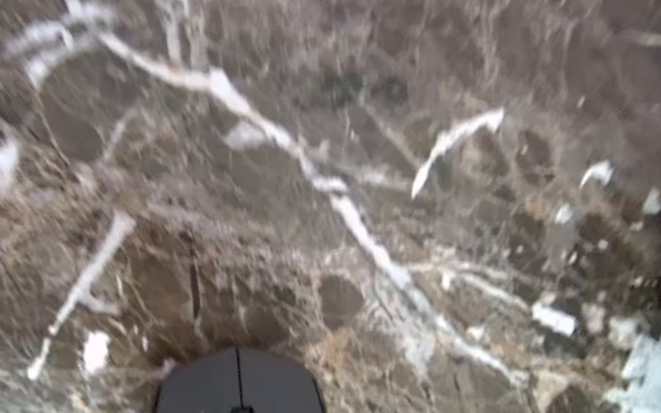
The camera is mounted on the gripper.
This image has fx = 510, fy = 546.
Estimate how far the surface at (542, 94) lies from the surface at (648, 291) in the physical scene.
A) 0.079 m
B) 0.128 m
A
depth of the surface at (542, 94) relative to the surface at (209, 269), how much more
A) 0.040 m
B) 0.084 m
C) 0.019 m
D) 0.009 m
A
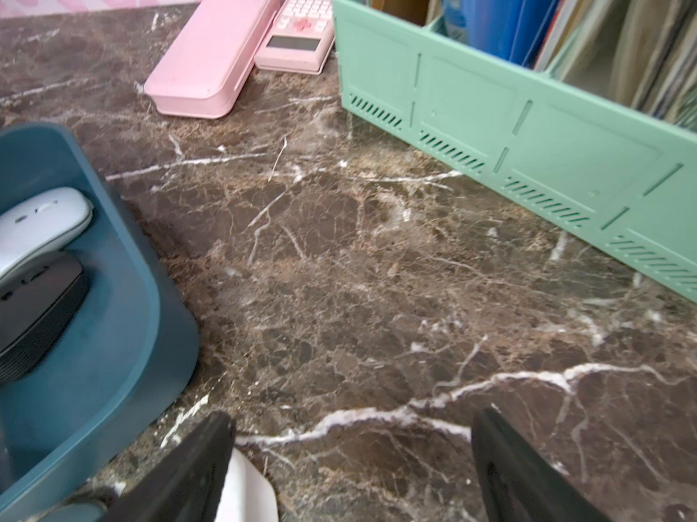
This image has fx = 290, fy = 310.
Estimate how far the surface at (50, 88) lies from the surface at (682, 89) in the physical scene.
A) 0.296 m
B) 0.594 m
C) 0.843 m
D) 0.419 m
B
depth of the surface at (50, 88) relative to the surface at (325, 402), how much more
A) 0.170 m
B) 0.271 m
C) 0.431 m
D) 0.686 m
A
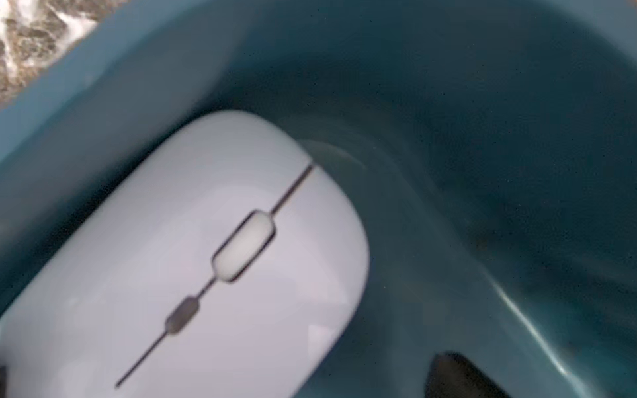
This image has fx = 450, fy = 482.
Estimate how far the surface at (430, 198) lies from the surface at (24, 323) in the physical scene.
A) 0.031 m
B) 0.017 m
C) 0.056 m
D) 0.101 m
D
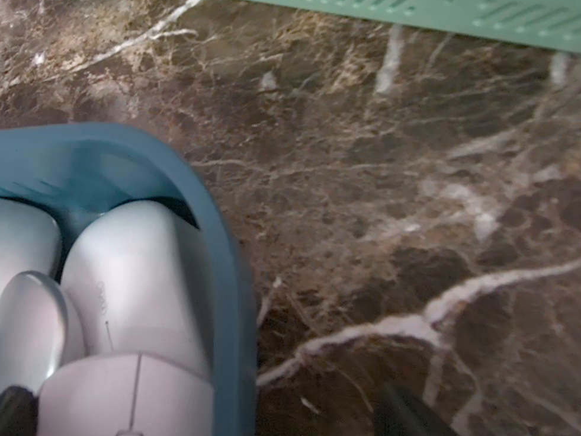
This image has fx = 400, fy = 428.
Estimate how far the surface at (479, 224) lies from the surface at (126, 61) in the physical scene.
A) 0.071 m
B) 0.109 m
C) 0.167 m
C
